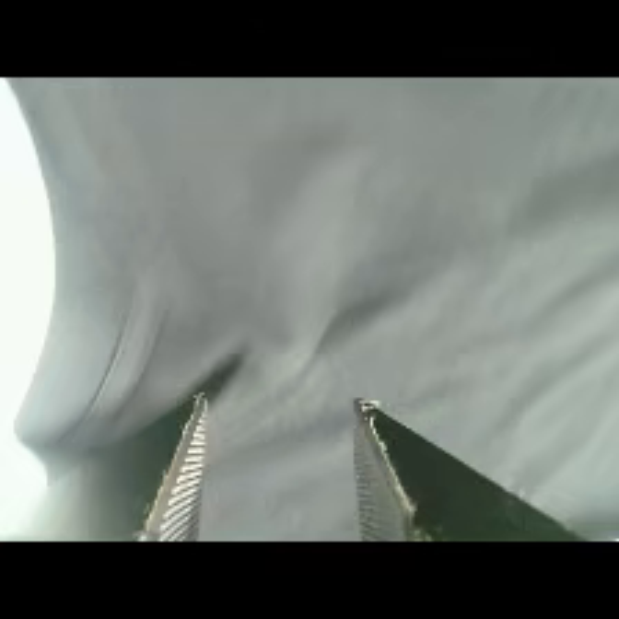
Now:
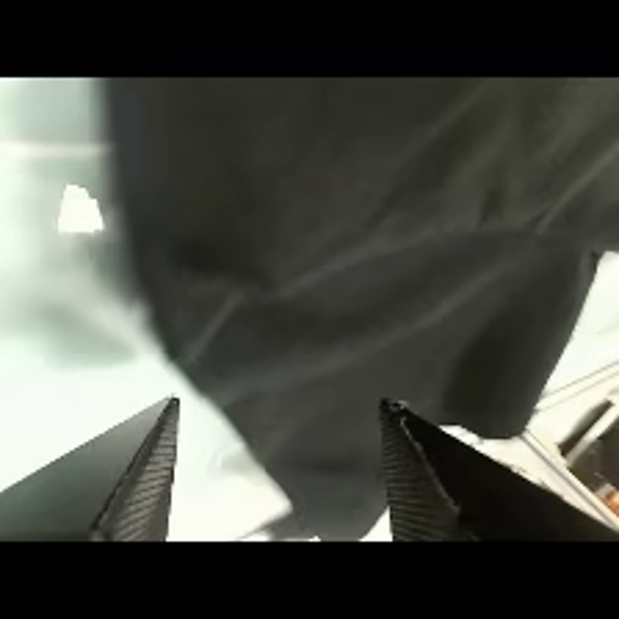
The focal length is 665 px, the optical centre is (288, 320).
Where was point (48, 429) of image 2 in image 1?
out of view
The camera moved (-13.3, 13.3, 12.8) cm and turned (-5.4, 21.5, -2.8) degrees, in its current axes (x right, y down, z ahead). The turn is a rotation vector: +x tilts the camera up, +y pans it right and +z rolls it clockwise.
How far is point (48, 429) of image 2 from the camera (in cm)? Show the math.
Same point in image 1: out of view, so can't triangulate
Depth by eye ≈ 17.1 cm
